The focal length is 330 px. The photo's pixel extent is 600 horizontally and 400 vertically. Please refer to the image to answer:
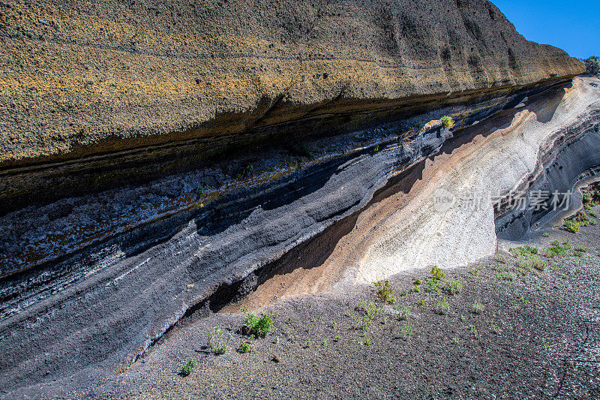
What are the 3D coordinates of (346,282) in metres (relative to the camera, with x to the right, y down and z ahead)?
(0.71, 1.26, 5.01)

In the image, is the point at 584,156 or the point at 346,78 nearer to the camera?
the point at 346,78

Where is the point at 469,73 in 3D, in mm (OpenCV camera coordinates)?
(3055, -2266, 5891)

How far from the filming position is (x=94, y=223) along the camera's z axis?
2.96 m

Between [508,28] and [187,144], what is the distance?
712 cm

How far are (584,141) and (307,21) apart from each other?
11.3m

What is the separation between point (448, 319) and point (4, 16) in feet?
16.3

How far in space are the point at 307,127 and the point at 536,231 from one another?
26.4 feet

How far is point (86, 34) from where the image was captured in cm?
243

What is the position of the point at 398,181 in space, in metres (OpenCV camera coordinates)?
(1.83, -0.33, 6.06)

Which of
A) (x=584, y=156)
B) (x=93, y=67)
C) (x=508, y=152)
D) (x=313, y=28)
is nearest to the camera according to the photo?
(x=93, y=67)

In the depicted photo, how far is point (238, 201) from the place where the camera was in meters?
3.89

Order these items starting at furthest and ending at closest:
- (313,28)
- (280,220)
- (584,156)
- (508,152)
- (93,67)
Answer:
(584,156) > (508,152) > (280,220) > (313,28) > (93,67)

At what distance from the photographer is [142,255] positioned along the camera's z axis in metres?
3.27

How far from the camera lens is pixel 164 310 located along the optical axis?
3381 mm

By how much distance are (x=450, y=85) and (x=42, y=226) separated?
577cm

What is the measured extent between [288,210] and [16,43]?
3.03m

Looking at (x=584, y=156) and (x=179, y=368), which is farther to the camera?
(x=584, y=156)

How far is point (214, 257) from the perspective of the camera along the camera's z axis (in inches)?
149

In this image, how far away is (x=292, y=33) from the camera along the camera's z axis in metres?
3.46

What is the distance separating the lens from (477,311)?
13.9 feet

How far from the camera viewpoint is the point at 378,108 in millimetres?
4898

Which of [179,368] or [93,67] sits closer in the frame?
[93,67]
